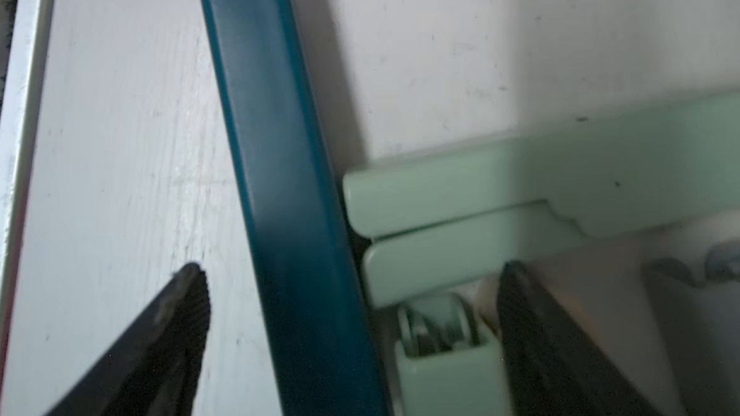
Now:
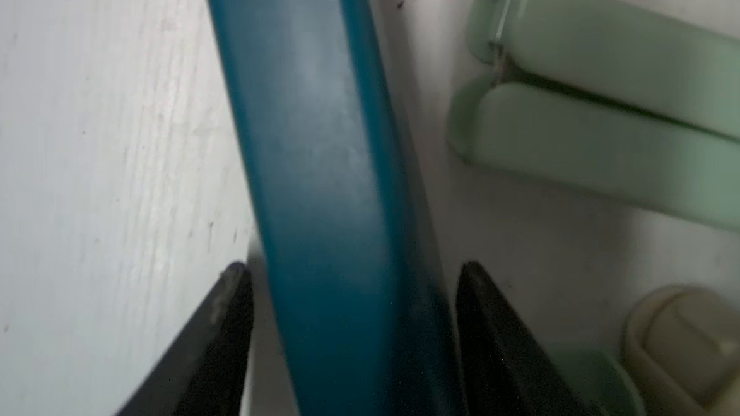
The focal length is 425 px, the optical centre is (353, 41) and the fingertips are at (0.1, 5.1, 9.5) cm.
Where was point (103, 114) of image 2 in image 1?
[116, 176]
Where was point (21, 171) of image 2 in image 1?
[62, 221]
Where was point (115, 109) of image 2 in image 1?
[123, 172]
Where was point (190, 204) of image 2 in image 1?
[172, 234]
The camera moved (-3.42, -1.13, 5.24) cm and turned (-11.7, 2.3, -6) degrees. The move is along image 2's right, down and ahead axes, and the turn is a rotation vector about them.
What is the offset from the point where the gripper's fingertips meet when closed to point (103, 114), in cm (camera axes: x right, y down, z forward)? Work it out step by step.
In image 1: (116, 176)
Lens distortion: small, but non-square pixels can throw off triangulation
Estimated depth ≈ 9.7 cm
Right of the camera = (x - centre x) × depth / focal length = (103 - 353) × 9.7 / 425 = -5.7 cm
Down from the camera = (y - centre y) × depth / focal length = (114 - 41) × 9.7 / 425 = 1.7 cm
From the fingertips = (right, down, depth) - fingertips = (-5.7, 1.7, 9.7) - (0.1, 5.1, 9.5) = (-5.8, -3.4, 0.2) cm
If I closed now, would that point be between the fingertips? no
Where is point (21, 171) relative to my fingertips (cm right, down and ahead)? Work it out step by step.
In image 1: (62, 221)
Lens distortion: small, but non-square pixels can throw off triangulation
Estimated depth ≈ 9.7 cm
Right of the camera ≈ -7.6 cm
Down from the camera ≈ 2.8 cm
From the fingertips = (right, down, depth) - fingertips = (-7.6, 2.8, 9.7) - (0.1, 5.1, 9.5) = (-7.7, -2.3, 0.2) cm
If I closed now, would that point be between the fingertips? no
